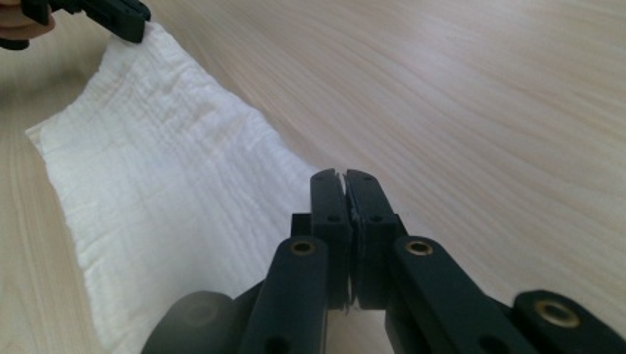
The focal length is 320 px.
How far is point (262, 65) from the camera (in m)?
0.278
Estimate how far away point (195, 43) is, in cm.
31.8
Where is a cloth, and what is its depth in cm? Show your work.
Location: (179, 179)
Opposite edges: (82, 272), (240, 100)
Apparent size = sqrt((240 - 82)^2 + (272 - 100)^2) = 234 px
Real size: about 14.6 cm
Distance = focal length * real size / apparent size = 320 * 14.6 / 234 = 20.0 cm
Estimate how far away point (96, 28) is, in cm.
37.6
